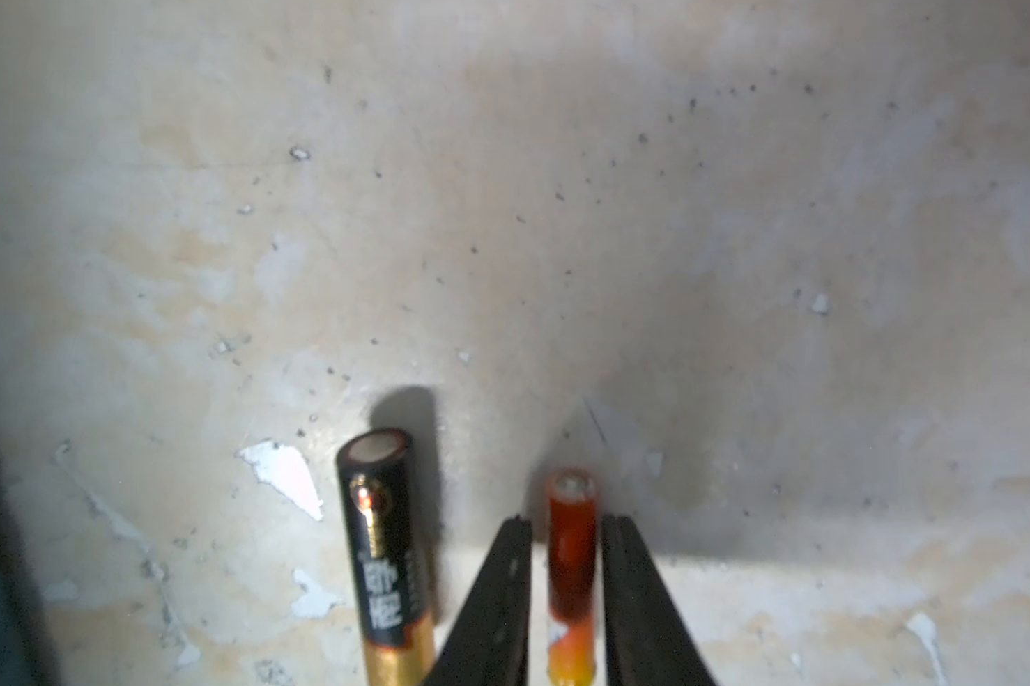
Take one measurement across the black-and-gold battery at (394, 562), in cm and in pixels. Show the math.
Actual span ≈ 1.2 cm
Opposite edges: (353, 567), (420, 560)
Span in pixels = sqrt((420 - 353)^2 + (567 - 560)^2) = 67 px
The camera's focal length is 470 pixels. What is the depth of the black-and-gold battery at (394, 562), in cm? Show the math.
Depth = focal length * actual span / span in pixels = 470 * 1.2 / 67 = 8.4 cm
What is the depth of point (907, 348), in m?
0.090
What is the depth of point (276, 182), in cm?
8.7
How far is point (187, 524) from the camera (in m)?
0.102
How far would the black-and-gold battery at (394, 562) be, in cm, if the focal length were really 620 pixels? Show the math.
Depth = focal length * actual span / span in pixels = 620 * 1.2 / 67 = 11.1 cm
